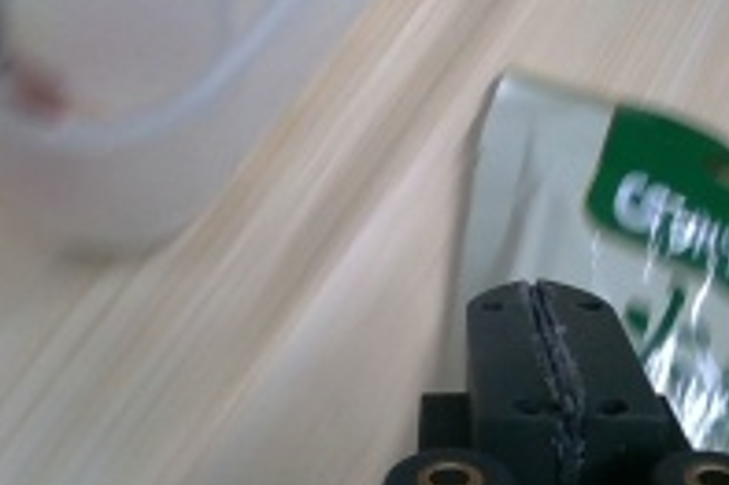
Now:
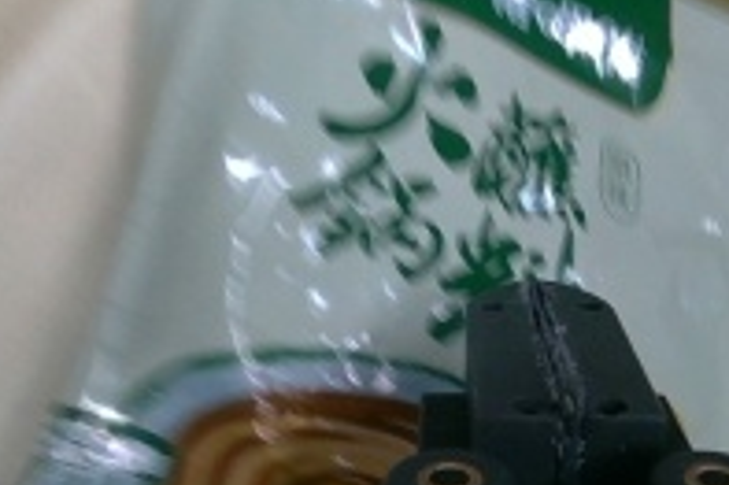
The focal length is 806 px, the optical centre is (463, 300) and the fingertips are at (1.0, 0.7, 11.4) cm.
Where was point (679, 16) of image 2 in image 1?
out of view
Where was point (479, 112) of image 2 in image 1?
[709, 363]
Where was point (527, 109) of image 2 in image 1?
out of view
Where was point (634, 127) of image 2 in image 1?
out of view
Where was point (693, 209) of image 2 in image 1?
out of view
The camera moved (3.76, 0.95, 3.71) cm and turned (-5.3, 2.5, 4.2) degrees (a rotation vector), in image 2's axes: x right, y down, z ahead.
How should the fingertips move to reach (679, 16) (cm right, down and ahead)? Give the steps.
Match in image 1: out of view, so can't triangulate
Depth by eye ≈ 17.5 cm
Right of the camera = (x - centre x) × depth / focal length = (679 - 463) × 17.5 / 806 = 4.7 cm
Down from the camera = (y - centre y) × depth / focal length = (16 - 300) × 17.5 / 806 = -6.2 cm
From the fingertips = (right, down, depth) - fingertips = (4.7, -6.2, 17.5) - (1.0, 0.7, 11.4) = (3.7, -6.9, 6.1) cm
If I closed now, would that point be between the fingertips? no
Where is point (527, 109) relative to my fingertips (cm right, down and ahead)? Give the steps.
Match in image 1: out of view, so can't triangulate
Depth by eye ≈ 15.5 cm
Right of the camera = (x - centre x) × depth / focal length = (527 - 463) × 15.5 / 806 = 1.2 cm
Down from the camera = (y - centre y) × depth / focal length = (109 - 300) × 15.5 / 806 = -3.7 cm
From the fingertips = (right, down, depth) - fingertips = (1.2, -3.7, 15.5) - (1.0, 0.7, 11.4) = (0.2, -4.4, 4.1) cm
If I closed now, would that point be between the fingertips? no
